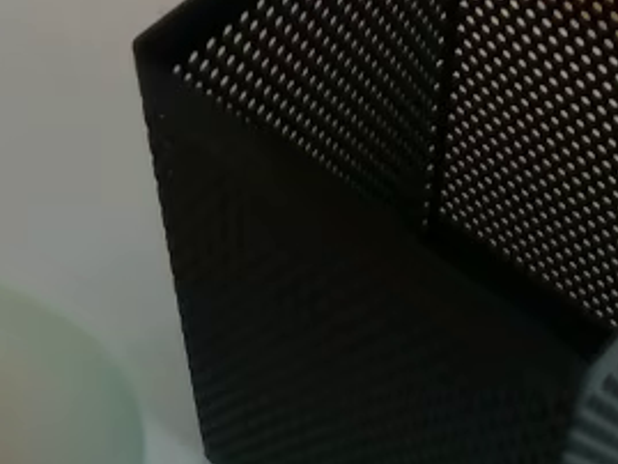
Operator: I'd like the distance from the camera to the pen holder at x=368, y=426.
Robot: 19.9 cm
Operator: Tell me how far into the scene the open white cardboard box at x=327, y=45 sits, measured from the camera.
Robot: Open white cardboard box not visible
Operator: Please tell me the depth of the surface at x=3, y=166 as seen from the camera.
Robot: 31.0 cm
